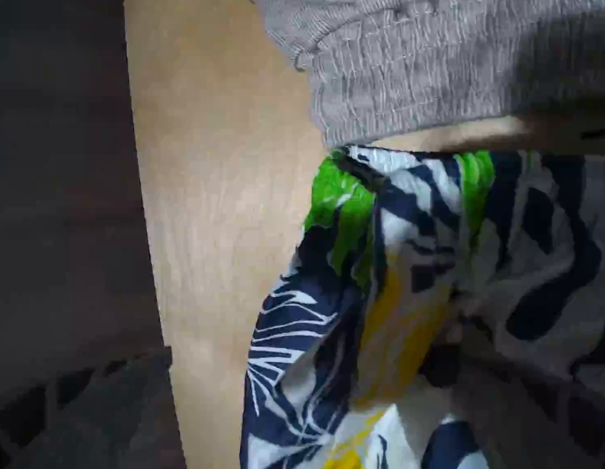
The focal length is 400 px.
Tell me which of the point at 82,260 and the point at 509,19 sits nearer to the lens.
Answer:
the point at 509,19
Is the point at 385,19 nearer to the camera than the point at 245,127, or the other way round?
Answer:
the point at 385,19
how about the point at 196,122, is it farther than 20 centimetres from the camera
Answer yes or no.
Answer:
yes
From where the camera is, is the point at 210,332 the more distant one compared to the point at 363,133? Answer yes or no.
Answer:
yes
How far from the point at 385,19 is the point at 196,122? I need it in cm. Roughly is fine. Don't use digits.
Answer:
fourteen centimetres
